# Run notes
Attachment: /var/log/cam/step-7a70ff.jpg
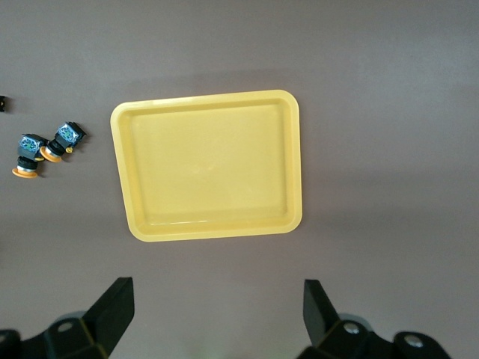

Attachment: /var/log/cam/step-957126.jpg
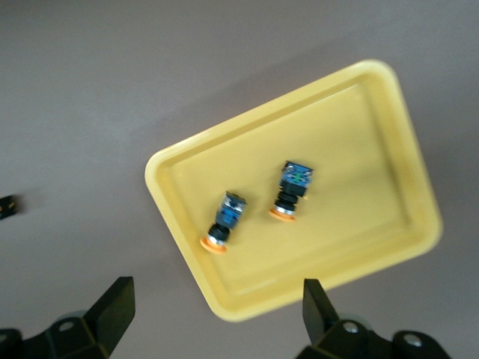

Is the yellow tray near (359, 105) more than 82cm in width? no
